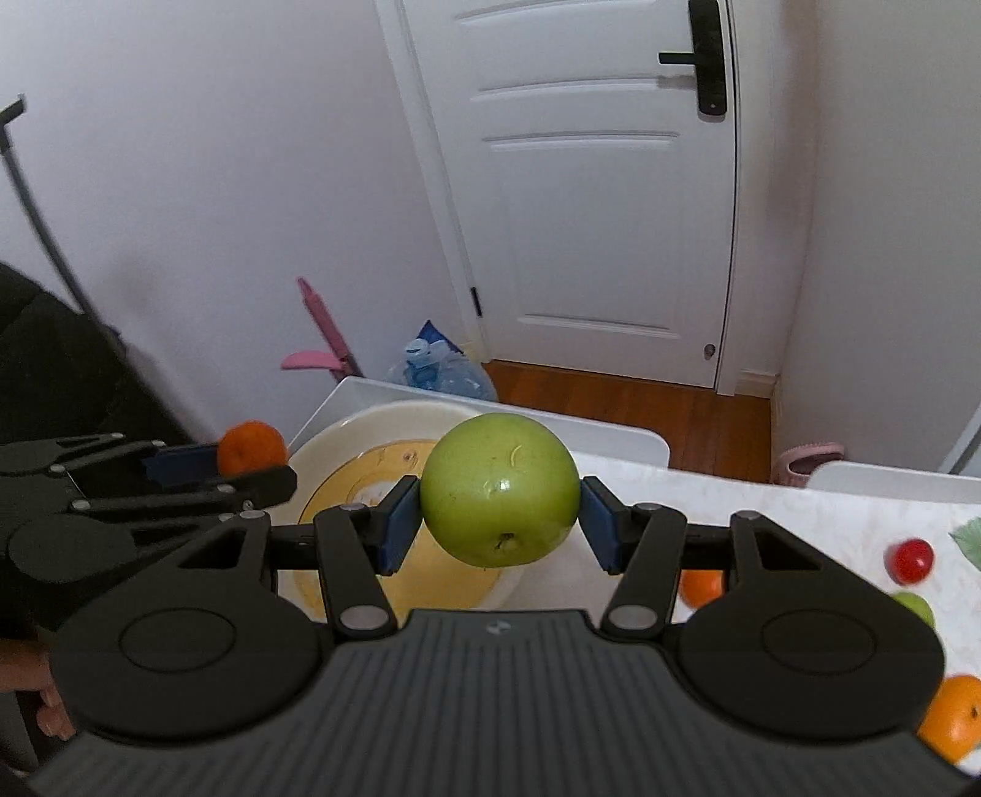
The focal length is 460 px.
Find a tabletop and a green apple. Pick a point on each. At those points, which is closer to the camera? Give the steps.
Tabletop: at (797, 521), depth ~ 24.6 cm
Green apple: at (500, 489), depth ~ 11.8 cm
Depths: 11.8 < 24.6
Closer: green apple
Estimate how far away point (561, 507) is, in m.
0.122
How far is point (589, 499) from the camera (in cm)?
12.2
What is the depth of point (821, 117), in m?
0.657
